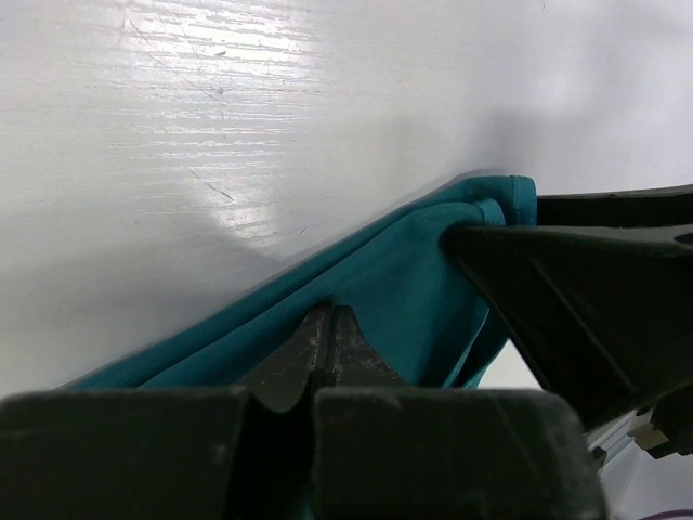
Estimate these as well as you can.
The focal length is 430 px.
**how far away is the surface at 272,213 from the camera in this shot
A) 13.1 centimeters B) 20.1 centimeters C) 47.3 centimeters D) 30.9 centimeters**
A) 13.1 centimeters

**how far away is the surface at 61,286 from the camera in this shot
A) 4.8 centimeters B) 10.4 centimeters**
B) 10.4 centimeters

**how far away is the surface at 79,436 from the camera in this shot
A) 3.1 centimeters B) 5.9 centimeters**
A) 3.1 centimeters

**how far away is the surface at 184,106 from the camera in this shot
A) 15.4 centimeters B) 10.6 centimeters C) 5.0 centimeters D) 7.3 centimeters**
B) 10.6 centimeters

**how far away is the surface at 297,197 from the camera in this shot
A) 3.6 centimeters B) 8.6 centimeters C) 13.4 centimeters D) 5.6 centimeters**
C) 13.4 centimeters

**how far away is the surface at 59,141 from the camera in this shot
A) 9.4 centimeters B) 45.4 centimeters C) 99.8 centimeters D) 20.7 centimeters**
A) 9.4 centimeters

